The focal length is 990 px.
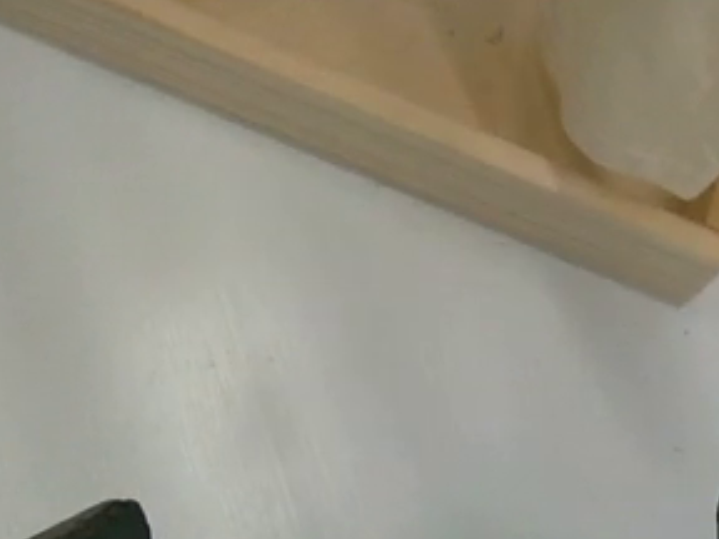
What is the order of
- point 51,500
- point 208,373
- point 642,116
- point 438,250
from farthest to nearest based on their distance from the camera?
1. point 438,250
2. point 208,373
3. point 51,500
4. point 642,116

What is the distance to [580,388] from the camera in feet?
1.481

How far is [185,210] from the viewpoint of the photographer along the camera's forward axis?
1.532 ft

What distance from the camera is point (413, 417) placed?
0.438 metres

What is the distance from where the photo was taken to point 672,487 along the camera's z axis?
43.6 centimetres

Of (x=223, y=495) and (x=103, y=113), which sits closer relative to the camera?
(x=223, y=495)

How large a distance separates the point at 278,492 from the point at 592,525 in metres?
0.140

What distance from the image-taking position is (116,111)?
1.588ft

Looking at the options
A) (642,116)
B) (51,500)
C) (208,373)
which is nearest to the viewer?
(642,116)

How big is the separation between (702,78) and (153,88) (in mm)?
259

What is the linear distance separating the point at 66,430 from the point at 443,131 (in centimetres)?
20.4

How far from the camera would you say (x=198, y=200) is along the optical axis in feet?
1.540

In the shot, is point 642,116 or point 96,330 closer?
point 642,116

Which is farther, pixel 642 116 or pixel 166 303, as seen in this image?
pixel 166 303

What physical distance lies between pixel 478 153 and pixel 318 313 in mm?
101

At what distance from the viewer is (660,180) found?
400 mm

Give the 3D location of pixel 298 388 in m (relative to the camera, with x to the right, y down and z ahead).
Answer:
(-0.027, 0.053, 0.438)

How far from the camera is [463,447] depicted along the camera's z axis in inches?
17.10

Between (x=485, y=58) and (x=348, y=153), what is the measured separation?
0.096 meters

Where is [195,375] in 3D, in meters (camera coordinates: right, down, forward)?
(-0.070, 0.047, 0.436)

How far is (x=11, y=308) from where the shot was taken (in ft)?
1.444

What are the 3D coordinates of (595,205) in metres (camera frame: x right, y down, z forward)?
(0.104, -0.028, 0.431)

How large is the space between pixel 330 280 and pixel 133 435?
0.365 feet
